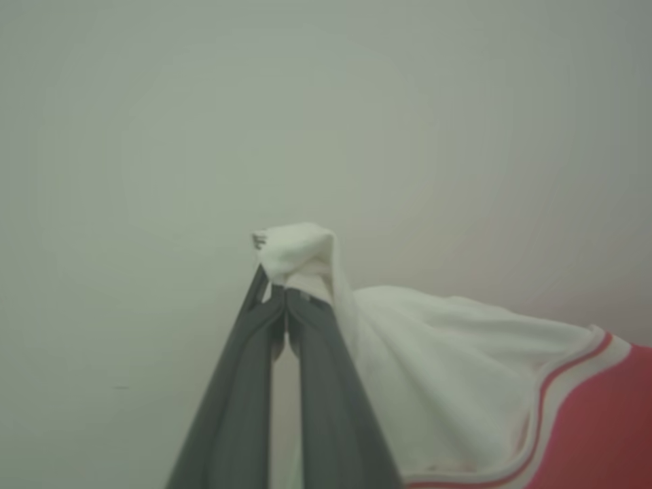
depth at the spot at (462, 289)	0.25 m
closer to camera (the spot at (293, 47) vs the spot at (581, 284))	The spot at (293, 47)
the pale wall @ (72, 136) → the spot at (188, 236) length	0.09 m
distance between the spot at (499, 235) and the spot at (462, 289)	0.05 m
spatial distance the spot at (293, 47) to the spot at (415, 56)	0.07 m
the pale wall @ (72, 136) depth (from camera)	0.19 m
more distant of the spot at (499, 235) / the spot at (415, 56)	The spot at (499, 235)
